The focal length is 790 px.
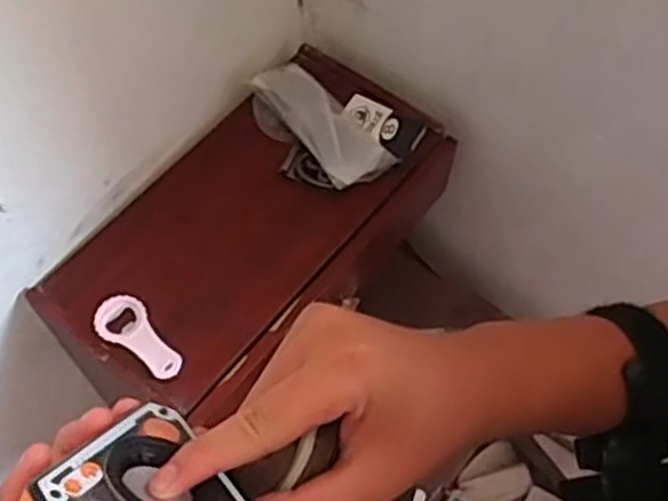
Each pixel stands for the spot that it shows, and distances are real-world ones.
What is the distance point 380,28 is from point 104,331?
42.8 cm

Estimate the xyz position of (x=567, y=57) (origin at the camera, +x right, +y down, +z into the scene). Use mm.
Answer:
(217, -179, 728)

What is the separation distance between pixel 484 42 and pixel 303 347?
548mm

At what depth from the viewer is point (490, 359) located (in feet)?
1.13

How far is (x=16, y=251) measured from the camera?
0.72 metres

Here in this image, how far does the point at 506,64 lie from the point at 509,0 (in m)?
0.08

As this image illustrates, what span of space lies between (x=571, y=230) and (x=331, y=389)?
632 mm

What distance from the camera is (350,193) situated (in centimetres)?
77.7

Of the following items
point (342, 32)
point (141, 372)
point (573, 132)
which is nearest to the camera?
point (141, 372)

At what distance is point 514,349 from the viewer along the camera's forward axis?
353 mm

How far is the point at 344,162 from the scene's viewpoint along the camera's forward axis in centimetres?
78.2

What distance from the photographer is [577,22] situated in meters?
0.69

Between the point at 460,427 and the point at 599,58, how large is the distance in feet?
1.59

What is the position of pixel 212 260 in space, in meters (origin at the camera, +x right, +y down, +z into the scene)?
(-0.120, 0.010, 0.774)

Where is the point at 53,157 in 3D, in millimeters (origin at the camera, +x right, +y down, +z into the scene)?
(-251, -83, 706)

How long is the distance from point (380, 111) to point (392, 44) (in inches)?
3.25

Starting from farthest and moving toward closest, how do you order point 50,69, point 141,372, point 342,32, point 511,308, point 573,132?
point 511,308, point 342,32, point 573,132, point 141,372, point 50,69

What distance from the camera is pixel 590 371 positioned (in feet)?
1.16

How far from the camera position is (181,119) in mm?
819

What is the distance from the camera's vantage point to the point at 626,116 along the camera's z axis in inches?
28.67

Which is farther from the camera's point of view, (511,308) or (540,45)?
(511,308)

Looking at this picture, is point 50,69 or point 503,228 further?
point 503,228

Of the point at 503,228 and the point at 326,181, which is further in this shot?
the point at 503,228
